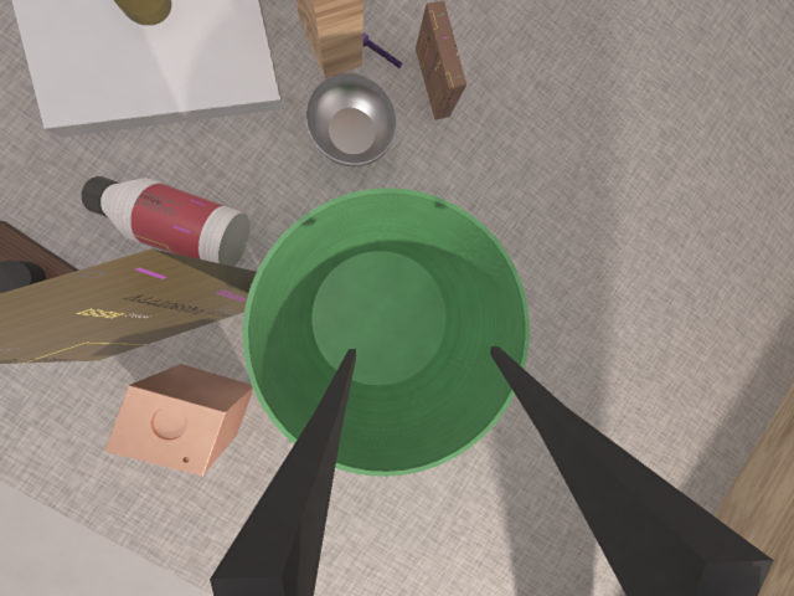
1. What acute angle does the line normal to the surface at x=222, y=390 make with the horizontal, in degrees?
~0°
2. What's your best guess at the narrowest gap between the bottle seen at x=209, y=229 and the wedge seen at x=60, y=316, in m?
~0.006 metres
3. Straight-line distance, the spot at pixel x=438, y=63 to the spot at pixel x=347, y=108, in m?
~0.090 metres
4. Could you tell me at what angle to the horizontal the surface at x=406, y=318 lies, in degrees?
~0°
